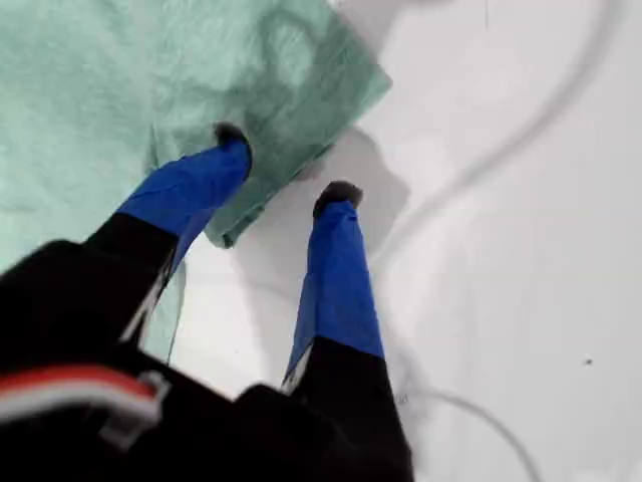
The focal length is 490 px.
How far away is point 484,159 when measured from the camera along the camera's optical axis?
21.9 cm

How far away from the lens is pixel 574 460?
0.259 metres

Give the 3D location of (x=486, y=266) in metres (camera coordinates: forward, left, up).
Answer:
(0.237, -0.081, -0.012)

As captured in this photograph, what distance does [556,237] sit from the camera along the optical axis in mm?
223

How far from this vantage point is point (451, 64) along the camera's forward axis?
20.9 centimetres

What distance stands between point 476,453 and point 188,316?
192mm

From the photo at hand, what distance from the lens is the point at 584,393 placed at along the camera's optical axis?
24.5 cm

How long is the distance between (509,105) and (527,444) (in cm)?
17.7

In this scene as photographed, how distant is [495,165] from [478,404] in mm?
130

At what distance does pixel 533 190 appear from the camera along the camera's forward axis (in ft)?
0.717

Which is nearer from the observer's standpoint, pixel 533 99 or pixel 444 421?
pixel 533 99

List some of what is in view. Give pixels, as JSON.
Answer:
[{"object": "sleeve", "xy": [301, 90]}]

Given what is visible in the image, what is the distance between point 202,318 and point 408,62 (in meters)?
0.201

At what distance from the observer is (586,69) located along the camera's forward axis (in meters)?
0.196

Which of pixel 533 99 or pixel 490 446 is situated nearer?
pixel 533 99

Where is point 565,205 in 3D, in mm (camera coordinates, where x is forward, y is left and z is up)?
(217, -108, 16)

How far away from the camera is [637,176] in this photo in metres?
0.205
